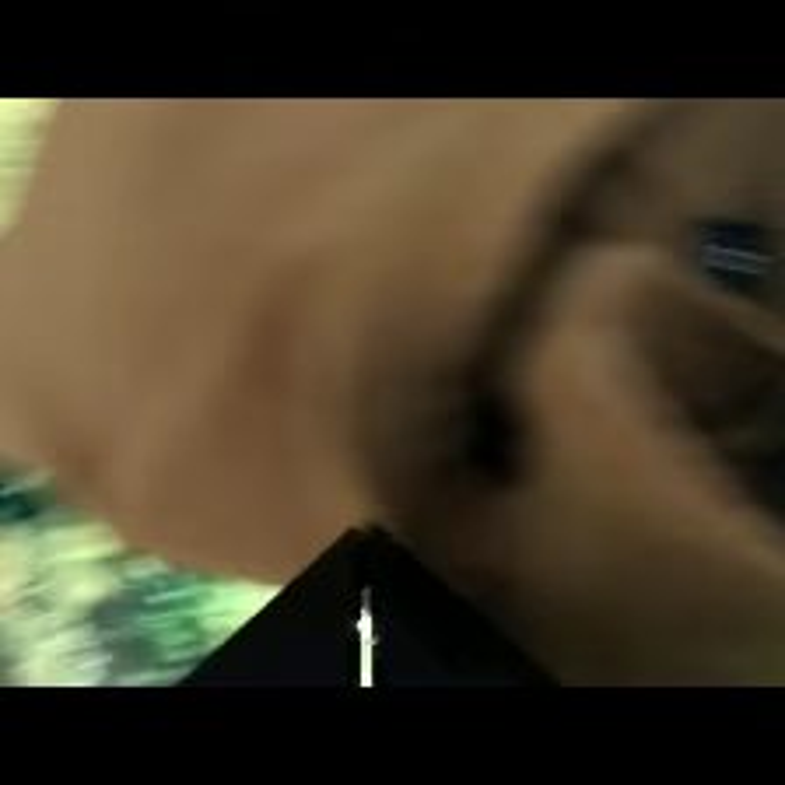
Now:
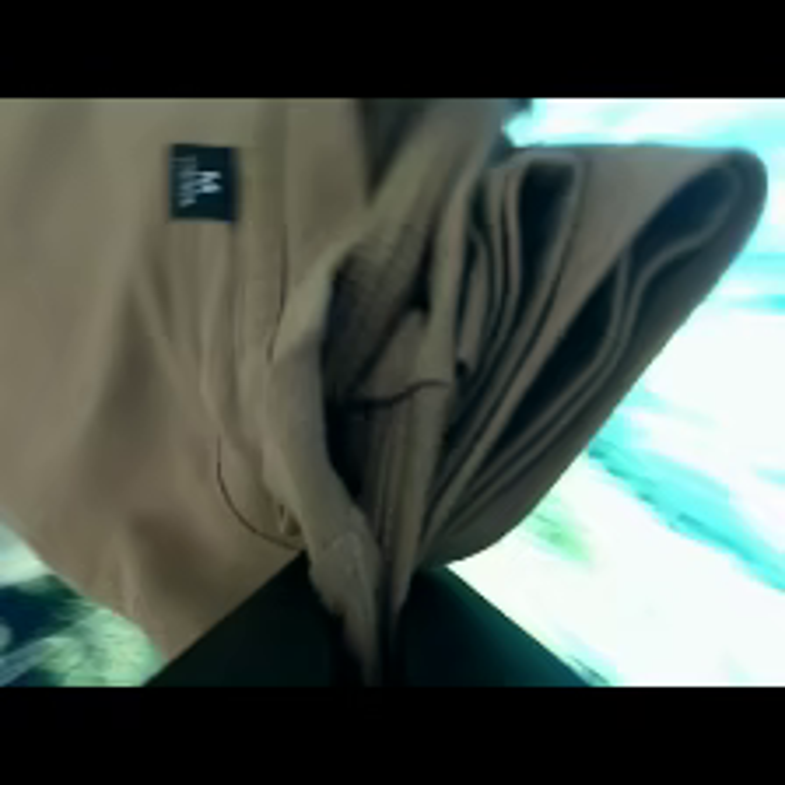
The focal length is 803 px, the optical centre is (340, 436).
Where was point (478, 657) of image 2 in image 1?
on the gripper
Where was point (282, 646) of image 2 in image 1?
on the gripper
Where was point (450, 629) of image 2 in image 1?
on the gripper
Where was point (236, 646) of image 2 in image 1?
on the gripper
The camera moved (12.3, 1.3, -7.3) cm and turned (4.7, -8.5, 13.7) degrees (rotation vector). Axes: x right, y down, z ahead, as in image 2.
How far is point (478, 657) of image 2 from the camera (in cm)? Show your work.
In image 1: it moves with the camera, so can't triangulate
Depth ≈ 10.9 cm
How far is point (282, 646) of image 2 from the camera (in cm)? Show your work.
In image 1: it moves with the camera, so can't triangulate
Depth ≈ 11.2 cm
